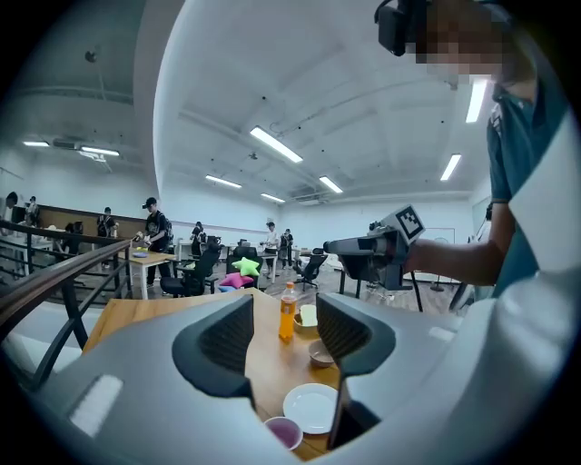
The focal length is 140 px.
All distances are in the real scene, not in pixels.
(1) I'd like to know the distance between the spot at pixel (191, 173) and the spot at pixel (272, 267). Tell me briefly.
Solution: About 4.44 m.
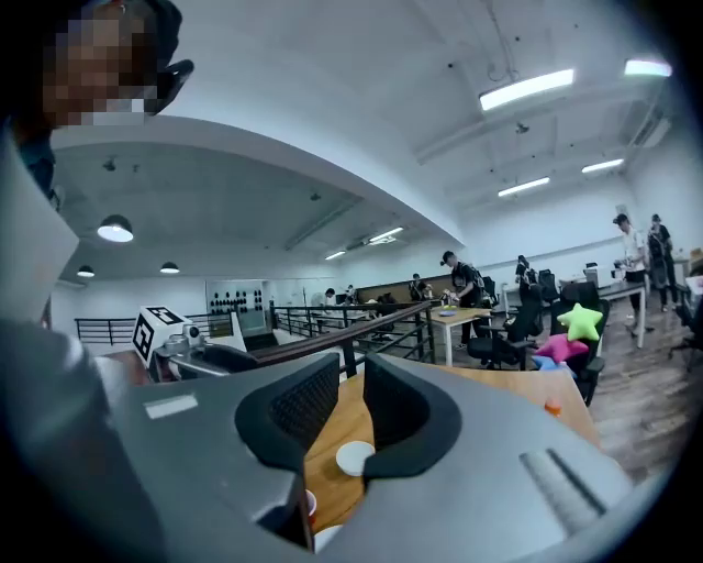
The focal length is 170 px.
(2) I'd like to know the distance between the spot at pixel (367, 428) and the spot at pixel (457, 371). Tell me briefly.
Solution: About 0.55 m.
